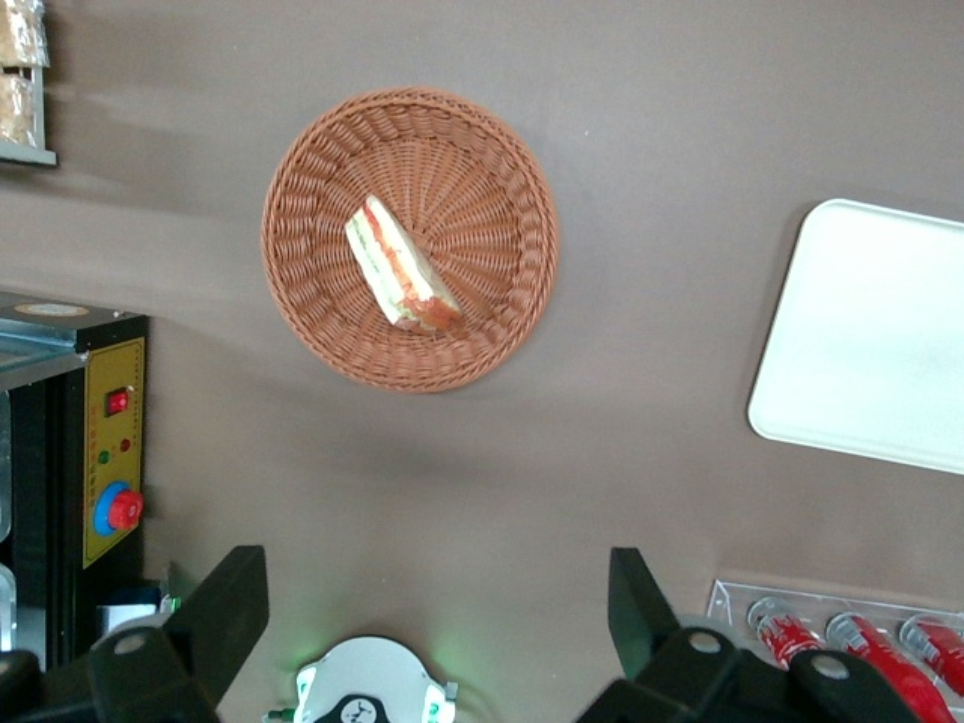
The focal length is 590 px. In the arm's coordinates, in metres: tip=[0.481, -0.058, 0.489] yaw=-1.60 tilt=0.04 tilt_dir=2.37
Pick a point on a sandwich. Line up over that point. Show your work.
Sandwich: pixel (401, 265)
Where the gripper would land: (484, 332)
Error right in the picture ≈ -0.073 m
Error up in the picture ≈ 0.072 m
Picture right, in the arm's axes = (cos(yaw), sin(yaw)) = (cos(-1.60), sin(-1.60)) = (-0.029, -1.000)
Picture up, in the arm's axes = (-sin(yaw), cos(yaw)) = (1.000, -0.029)
Move = error right · picture right + error up · picture up = -0.073 · (-0.029, -1.000) + 0.072 · (1.000, -0.029) = (0.074, 0.071) m
Goal = tip + move = (0.481, -0.058) + (0.074, 0.071) = (0.555, 0.013) m
Distance to move = √(0.074² + 0.071²) = 0.103 m
Lined up before moving (within 0.02 m)? 0.103 ≥ 0.02, so no
